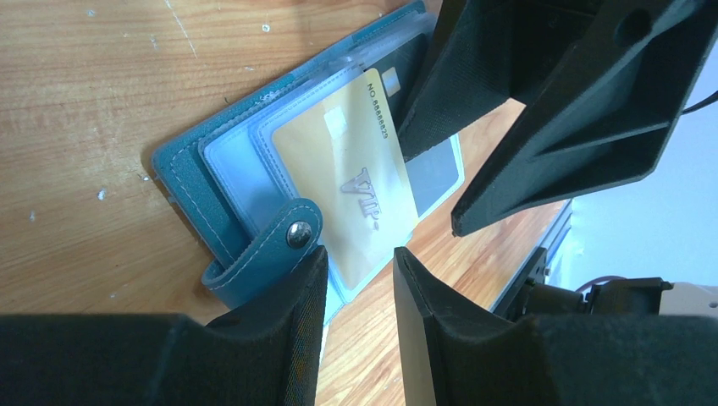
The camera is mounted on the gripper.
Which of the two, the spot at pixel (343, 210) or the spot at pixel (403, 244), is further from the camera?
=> The spot at pixel (403, 244).
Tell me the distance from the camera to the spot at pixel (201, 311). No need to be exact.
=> Approx. 12cm.
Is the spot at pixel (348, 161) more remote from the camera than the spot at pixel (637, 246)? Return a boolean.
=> False
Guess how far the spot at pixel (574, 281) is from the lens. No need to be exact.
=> Approx. 71cm.
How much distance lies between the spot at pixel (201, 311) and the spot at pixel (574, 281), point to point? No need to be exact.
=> Approx. 76cm.
